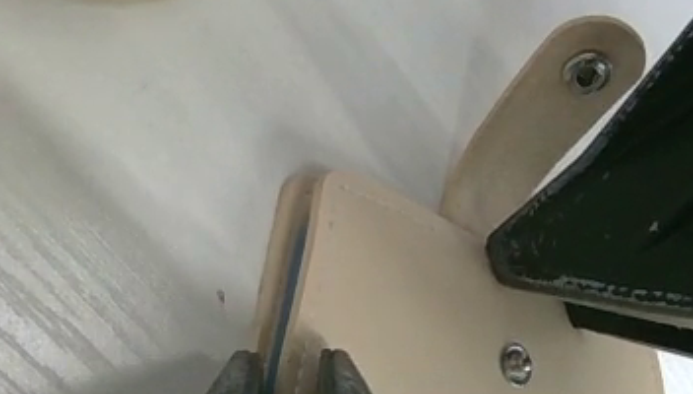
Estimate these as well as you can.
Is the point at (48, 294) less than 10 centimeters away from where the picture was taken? No.
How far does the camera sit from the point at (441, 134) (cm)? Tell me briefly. Around 19.2 centimeters.
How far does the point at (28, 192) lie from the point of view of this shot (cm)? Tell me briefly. 13.3 centimeters.
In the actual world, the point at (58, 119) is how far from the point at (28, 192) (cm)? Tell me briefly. Around 1.3 centimeters.
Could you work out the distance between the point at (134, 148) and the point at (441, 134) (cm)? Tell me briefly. Around 7.4 centimeters.
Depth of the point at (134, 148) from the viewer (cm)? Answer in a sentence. The point at (134, 148) sits about 14.6 centimeters away.
